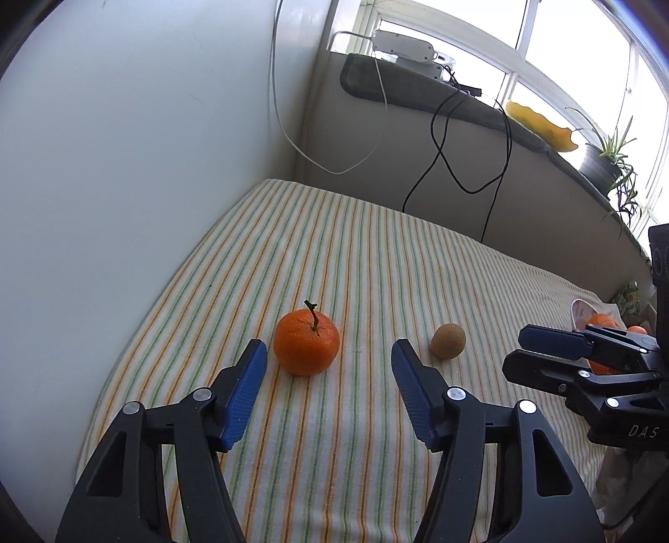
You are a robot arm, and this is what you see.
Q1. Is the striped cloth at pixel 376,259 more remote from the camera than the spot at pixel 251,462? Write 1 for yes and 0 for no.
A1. 1

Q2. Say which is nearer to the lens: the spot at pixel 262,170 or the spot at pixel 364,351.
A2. Going with the spot at pixel 364,351.

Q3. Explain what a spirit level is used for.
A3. A spirit level is used to check whether a surface is perfectly horizontal or vertical.

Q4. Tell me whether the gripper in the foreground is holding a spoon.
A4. No, it isn't.

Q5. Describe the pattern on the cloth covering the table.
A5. It has thin orange and green stripes on a pale background.

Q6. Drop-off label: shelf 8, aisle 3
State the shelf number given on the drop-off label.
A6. Shelf 8.

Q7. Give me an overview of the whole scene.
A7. A black gripper with blue pads on its fingers faces a table where an orange fruit and a small brown round object rest. Behind the table is a windowsill with a potted plant and cables, and another dark robotic arm is visible on the right.

